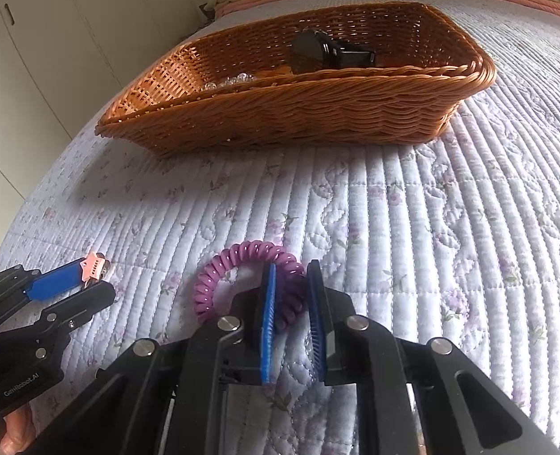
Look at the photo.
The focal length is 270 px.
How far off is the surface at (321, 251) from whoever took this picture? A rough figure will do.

13 cm

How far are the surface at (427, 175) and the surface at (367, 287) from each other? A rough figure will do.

8 cm

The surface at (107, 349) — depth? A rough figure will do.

13 cm

